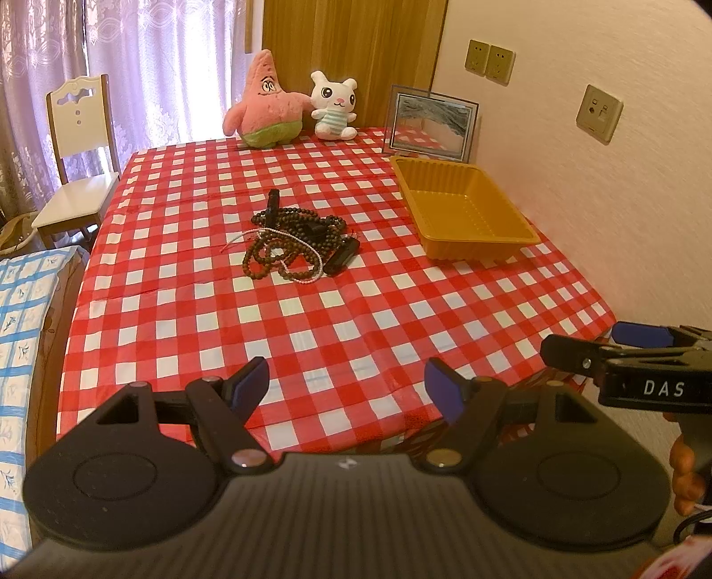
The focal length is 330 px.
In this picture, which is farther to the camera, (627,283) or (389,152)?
(389,152)

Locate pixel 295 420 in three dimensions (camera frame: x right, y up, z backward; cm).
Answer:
(-5.3, -14.0, -31.4)

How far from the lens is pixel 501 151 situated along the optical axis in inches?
27.33

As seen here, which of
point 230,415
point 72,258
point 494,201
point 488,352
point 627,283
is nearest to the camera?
point 230,415

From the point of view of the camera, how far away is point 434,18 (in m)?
0.713

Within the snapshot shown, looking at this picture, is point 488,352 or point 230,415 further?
point 488,352

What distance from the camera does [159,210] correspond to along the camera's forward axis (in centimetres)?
54.1

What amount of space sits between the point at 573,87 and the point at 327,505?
0.729 m

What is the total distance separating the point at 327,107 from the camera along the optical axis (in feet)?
2.480

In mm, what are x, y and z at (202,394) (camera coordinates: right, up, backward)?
(-41, -32, -85)

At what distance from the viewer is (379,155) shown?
788 mm

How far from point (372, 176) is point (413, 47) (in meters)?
0.471

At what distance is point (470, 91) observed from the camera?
74.0 cm

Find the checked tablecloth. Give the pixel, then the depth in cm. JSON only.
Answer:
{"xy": [338, 312], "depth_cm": 42.7}

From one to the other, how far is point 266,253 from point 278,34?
0.597 meters

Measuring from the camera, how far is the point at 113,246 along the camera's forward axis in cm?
45.9

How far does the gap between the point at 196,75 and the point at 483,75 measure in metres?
1.346

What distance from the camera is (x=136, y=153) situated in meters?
0.710
